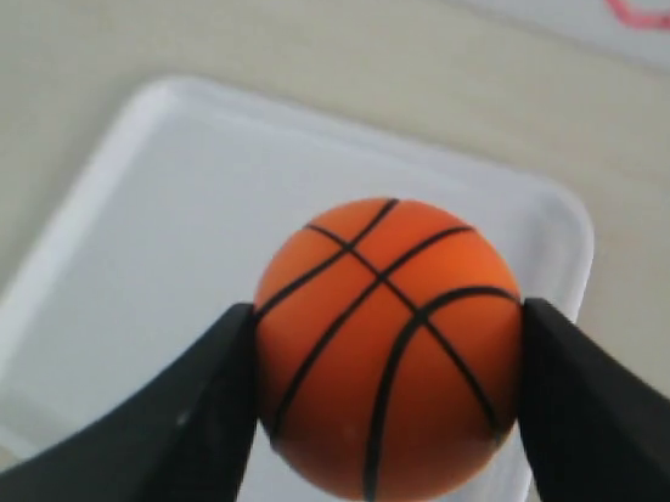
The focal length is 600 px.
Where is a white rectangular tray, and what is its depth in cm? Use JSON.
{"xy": [207, 173], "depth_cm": 30.9}
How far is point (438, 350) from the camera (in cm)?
9.5
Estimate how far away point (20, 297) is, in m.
0.294
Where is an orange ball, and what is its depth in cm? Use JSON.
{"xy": [390, 310], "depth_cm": 9.7}
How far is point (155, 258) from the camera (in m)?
0.292
